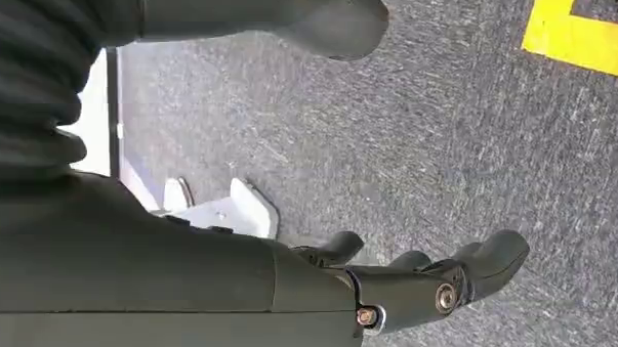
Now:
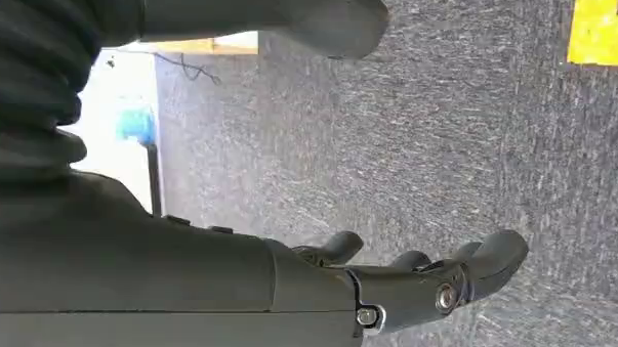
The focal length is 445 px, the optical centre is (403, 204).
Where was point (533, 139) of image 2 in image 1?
[481, 114]
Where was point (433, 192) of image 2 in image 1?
[386, 147]
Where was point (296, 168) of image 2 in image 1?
[262, 99]
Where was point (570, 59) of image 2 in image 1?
[524, 46]
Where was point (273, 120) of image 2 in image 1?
[243, 46]
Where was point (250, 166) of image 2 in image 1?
[215, 88]
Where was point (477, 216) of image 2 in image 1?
[423, 175]
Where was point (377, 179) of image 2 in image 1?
[338, 124]
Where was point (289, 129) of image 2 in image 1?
[258, 58]
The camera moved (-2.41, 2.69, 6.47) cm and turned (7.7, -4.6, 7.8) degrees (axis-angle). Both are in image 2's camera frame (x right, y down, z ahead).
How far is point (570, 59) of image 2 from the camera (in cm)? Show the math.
Same point in image 1: (524, 46)
Lens distortion: small
Corrected for the turn = (524, 46) rotated by (-7.7, 4.6, -7.8) degrees = (539, 91)
Shift in y = 91 - 59 = 32 px
Pixels from centre = 91 - 204 = -113 px
Depth = (focal length × move down - pixels from centre × move ahead) / shift = (445 × 2.69 - (-113) × 6.47) / 32 = (1197.05 - (-731.11)) / 32 = 1928.16 / 32 = 60.3 cm
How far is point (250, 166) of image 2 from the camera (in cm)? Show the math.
Same point in image 1: (215, 88)
Lens distortion: small
Corrected for the turn = (215, 88) rotated by (-7.7, 4.6, -7.8) degrees = (250, 175)
Shift in y = 175 - 166 = 9 px, too small to triangulate
Depth ≈ 158.6 cm
